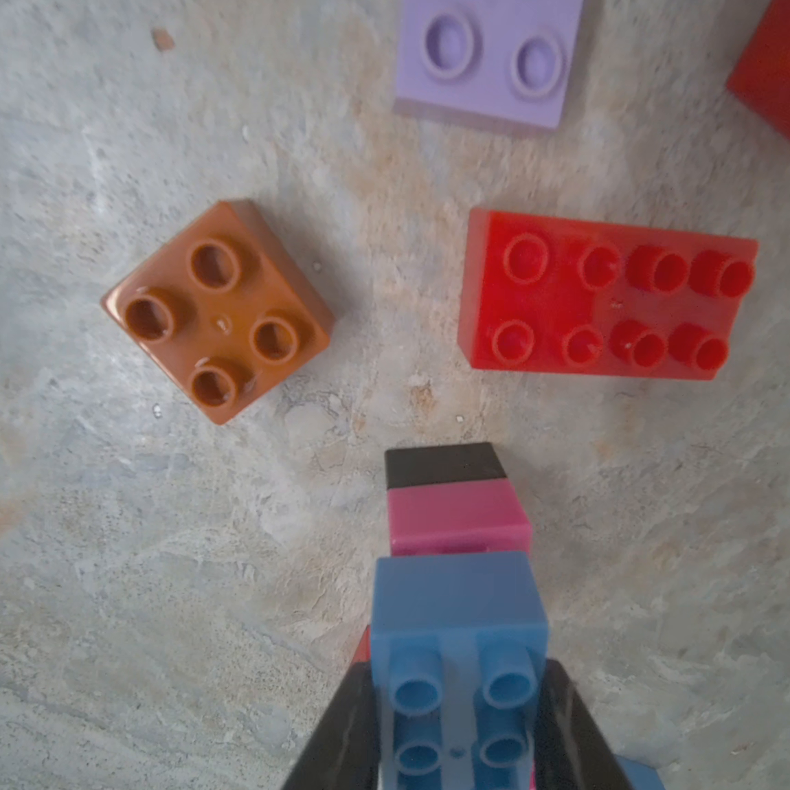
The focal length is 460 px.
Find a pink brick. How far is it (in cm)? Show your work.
Pixel: (464, 517)
Edge pixels: (388, 518), (525, 515)
Span in the image = √((525 - 388)² + (518 - 515)²) = 137 px
True span ≈ 3.2 cm
Distance = focal length · true span / span in the image = 460 · 3.2 / 137 = 10.7 cm
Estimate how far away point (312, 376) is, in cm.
12.2
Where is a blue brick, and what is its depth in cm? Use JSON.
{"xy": [459, 626], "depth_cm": 8.2}
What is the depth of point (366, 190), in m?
0.107
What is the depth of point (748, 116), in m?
0.114
